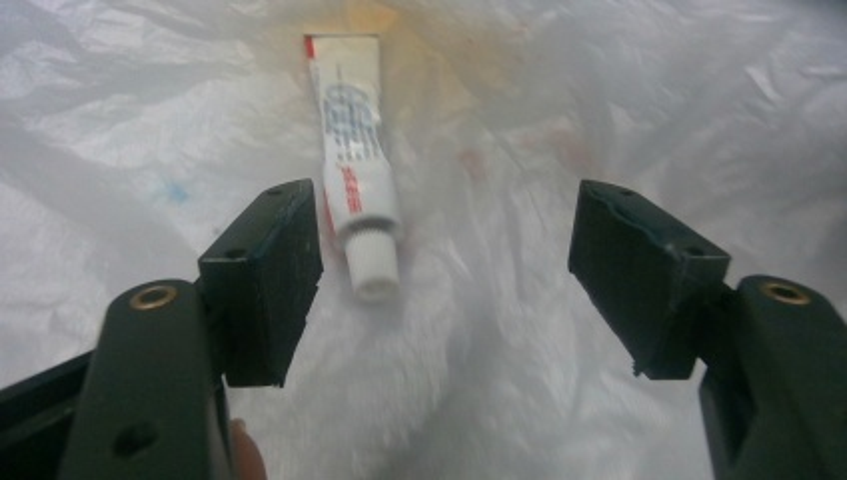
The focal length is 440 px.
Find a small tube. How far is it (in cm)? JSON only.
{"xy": [352, 159], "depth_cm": 14.6}
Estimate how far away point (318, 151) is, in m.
0.16
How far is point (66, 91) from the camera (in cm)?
15.7
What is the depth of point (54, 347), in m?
0.11
